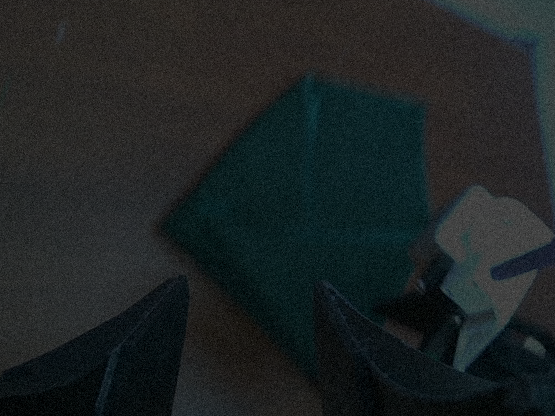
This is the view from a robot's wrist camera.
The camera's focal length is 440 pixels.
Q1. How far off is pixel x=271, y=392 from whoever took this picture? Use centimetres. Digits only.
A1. 35.7

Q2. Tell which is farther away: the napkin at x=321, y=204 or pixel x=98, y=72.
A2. napkin at x=321, y=204

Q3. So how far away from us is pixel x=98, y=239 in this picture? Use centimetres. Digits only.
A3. 30.7

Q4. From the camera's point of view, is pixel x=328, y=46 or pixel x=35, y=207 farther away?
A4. pixel x=328, y=46

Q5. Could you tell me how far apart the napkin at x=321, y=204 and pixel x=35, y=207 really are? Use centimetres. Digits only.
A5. 24.7

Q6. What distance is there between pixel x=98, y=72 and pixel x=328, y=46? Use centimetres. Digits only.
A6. 24.9

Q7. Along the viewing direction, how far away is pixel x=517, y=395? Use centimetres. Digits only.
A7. 3.4

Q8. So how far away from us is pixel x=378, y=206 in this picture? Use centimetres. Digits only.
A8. 46.5

